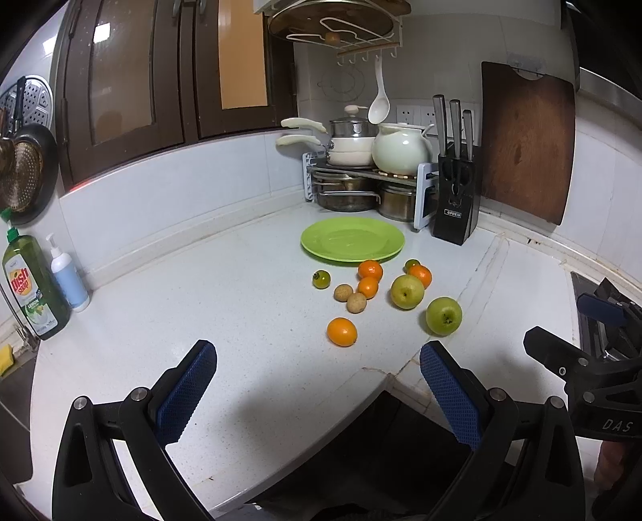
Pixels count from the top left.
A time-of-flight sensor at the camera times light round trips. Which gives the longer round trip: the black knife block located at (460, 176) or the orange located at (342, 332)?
the black knife block
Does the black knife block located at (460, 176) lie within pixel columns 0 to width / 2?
no
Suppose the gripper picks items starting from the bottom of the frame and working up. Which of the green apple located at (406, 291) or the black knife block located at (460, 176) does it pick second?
the black knife block
